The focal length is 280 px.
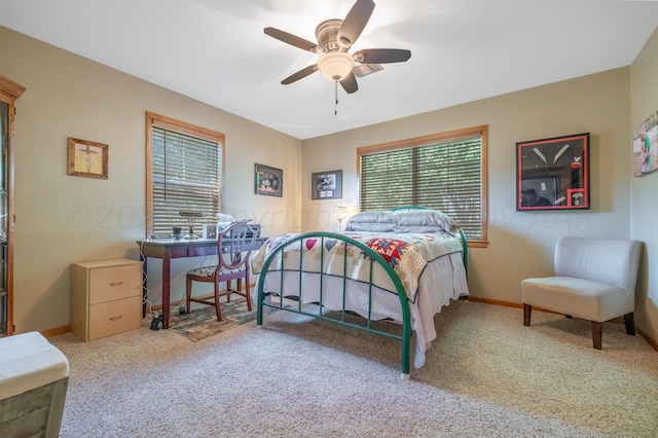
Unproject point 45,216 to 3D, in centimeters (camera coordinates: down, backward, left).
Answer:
(-2, -228, 229)

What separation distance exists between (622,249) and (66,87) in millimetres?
4878

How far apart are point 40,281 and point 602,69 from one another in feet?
17.4

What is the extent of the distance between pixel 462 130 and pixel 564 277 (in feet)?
6.34

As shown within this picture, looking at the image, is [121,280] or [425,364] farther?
[121,280]

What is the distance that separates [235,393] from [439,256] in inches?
68.2

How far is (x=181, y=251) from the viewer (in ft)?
8.25

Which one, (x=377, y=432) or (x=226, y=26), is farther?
(x=226, y=26)

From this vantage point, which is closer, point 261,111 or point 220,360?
point 220,360

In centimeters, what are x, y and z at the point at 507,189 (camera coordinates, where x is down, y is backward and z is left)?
(-33, -322, -203)

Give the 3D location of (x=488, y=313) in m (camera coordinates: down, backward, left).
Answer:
(0.99, -2.97, -1.68)

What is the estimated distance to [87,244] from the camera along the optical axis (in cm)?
252

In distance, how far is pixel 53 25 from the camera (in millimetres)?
2098

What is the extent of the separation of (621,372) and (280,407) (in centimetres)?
211

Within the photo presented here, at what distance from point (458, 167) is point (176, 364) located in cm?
353

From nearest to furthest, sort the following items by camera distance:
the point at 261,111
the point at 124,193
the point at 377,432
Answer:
the point at 377,432
the point at 124,193
the point at 261,111

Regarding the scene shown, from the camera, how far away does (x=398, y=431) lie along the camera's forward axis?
1.28 m

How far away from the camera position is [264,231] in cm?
424

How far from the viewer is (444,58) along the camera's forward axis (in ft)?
8.25

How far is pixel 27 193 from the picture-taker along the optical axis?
2.19 m

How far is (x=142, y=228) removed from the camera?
289 cm

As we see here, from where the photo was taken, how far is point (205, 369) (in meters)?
1.80

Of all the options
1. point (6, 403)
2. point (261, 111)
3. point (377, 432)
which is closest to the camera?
point (6, 403)
